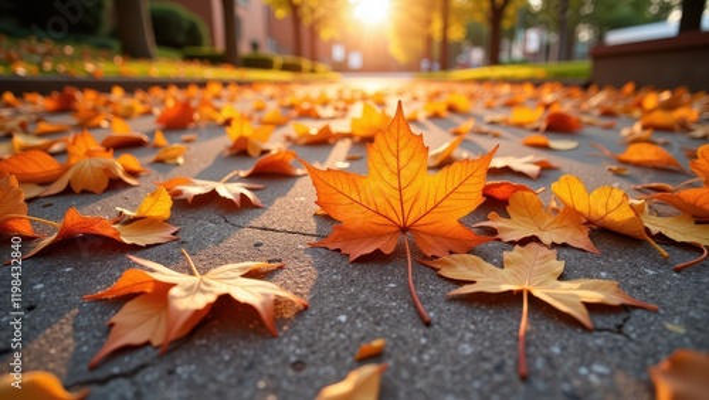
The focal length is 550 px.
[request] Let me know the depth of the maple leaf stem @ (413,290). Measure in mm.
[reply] I'd say 291 mm.
